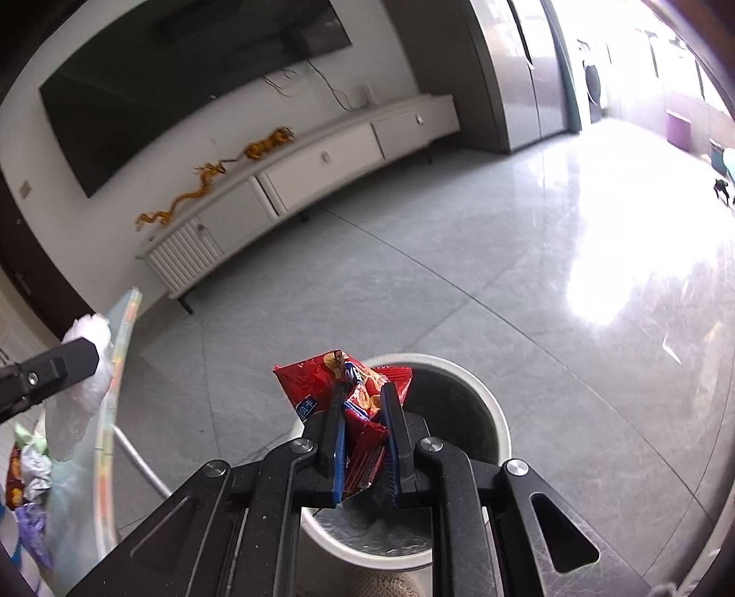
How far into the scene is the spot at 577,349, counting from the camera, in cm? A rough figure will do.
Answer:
51
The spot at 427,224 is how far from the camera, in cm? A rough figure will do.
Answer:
100
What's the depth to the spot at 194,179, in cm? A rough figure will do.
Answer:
109
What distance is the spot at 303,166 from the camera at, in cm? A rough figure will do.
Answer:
111
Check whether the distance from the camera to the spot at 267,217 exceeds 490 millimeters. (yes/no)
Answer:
Yes.
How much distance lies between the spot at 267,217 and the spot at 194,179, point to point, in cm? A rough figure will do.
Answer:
48
